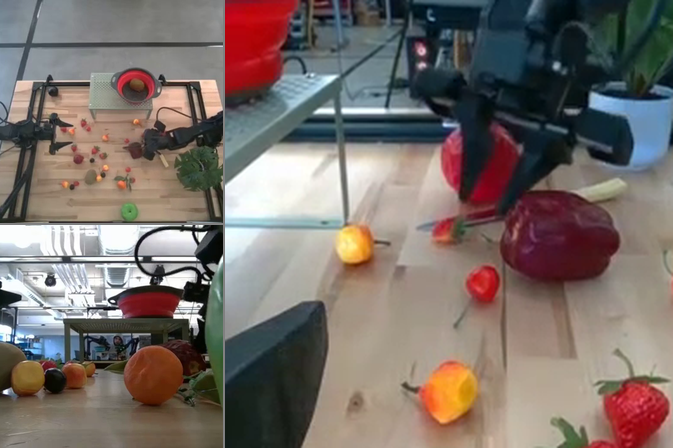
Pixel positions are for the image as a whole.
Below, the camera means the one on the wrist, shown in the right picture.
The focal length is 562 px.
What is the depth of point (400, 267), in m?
0.453
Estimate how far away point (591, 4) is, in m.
0.375
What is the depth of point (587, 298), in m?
0.412
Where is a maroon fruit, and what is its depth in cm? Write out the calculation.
Position in the image: (559, 236)
Endpoints: (502, 236), (618, 236)
Apparent span = 618 - 502 = 116 px
True span ~ 8.8 cm
Distance = focal length * true span / apparent span = 562 * 8.8 / 116 = 42.6 cm
